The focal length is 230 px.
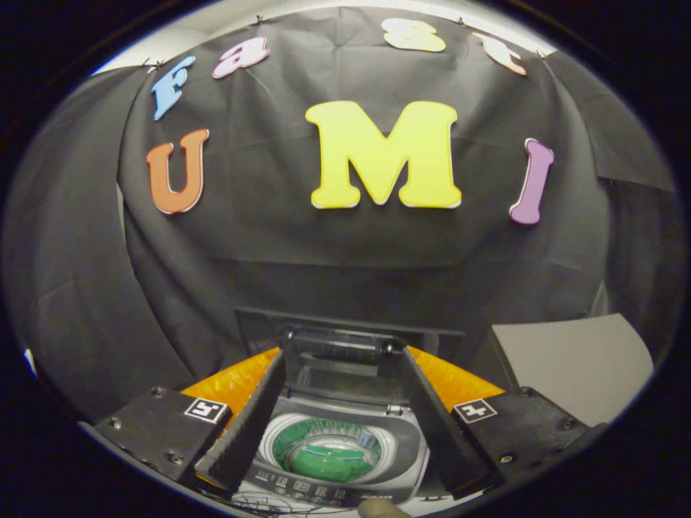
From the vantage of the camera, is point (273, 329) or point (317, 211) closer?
point (273, 329)

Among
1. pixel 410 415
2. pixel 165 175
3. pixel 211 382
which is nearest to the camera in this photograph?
pixel 211 382

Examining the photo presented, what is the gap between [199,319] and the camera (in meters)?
0.79

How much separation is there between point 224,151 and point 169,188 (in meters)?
0.28

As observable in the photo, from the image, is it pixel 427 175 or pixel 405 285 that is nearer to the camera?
pixel 427 175

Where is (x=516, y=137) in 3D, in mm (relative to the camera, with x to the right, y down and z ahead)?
(474, -391, 414)

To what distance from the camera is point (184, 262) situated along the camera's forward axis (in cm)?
68.7

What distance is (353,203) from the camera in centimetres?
54.6

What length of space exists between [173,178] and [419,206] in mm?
784

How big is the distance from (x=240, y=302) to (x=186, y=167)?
560 millimetres

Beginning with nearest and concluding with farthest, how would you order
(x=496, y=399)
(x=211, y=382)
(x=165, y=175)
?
(x=496, y=399)
(x=211, y=382)
(x=165, y=175)

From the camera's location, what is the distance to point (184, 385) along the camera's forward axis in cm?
73.9

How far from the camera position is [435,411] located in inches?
2.85

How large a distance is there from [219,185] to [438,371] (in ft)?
2.31

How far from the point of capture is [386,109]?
445mm

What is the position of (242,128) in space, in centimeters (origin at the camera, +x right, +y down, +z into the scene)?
(-29.2, -42.5, 50.4)

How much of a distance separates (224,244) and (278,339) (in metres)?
0.44

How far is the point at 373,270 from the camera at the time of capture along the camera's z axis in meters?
0.62

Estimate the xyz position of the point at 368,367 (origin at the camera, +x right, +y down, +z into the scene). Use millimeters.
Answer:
(38, 203, 340)

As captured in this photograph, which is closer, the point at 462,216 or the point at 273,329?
the point at 273,329

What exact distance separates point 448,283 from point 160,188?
1031 millimetres

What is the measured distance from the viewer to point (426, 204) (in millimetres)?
523

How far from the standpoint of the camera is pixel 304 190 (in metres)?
0.55
